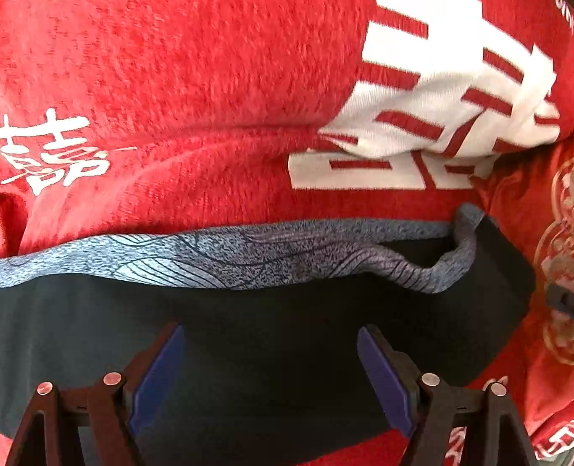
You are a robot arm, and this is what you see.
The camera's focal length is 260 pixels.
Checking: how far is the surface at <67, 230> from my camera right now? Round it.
18 centimetres
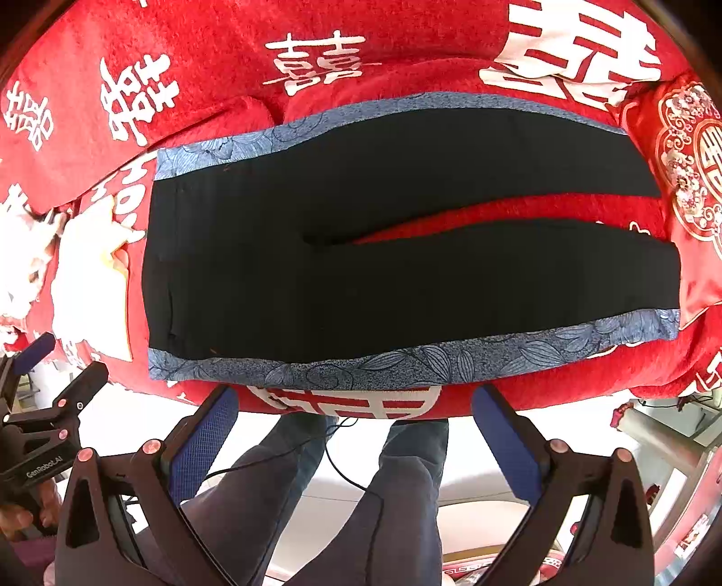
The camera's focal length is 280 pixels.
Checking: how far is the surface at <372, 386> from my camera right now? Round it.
29 centimetres
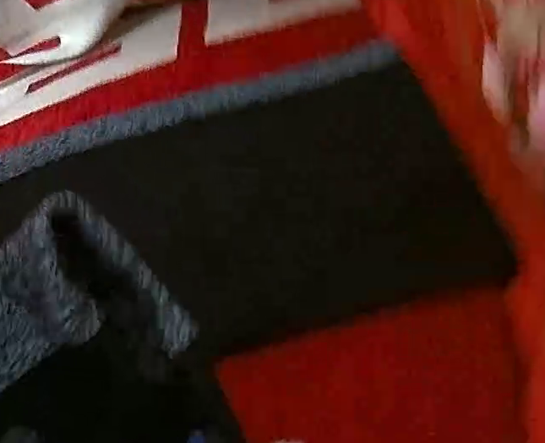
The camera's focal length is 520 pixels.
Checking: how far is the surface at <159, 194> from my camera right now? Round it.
23 centimetres
